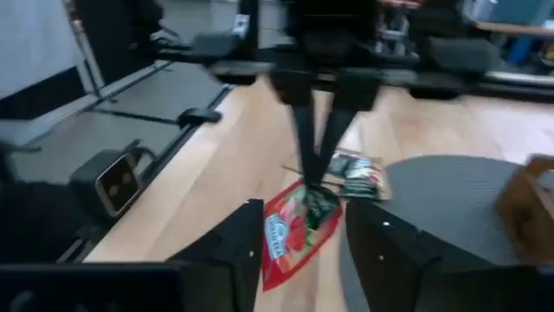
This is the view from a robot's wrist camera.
the logo lateral position vs fingertips: Left: 1.4 centimeters.
TCP approach offset of the logo: 5.6 centimeters.
the red strawberry tea sachet depth along approach from the jaw tips: 5.0 centimeters.
Gripper-view vertical move to the red strawberry tea sachet: Down.
